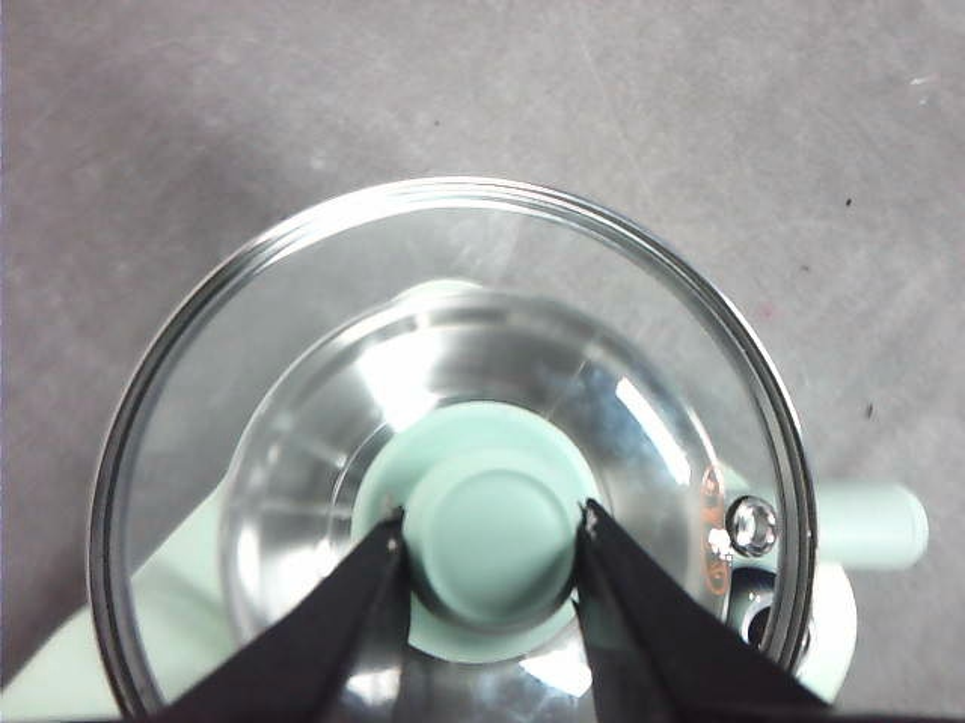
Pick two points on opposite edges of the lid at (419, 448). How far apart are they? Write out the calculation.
True size ≈ 15.0 cm
Endpoints: (106, 448), (799, 448)
Size in pixels = 799 − 106 = 693 px
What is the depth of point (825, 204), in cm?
40.4
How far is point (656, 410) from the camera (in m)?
0.17
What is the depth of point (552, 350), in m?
0.18
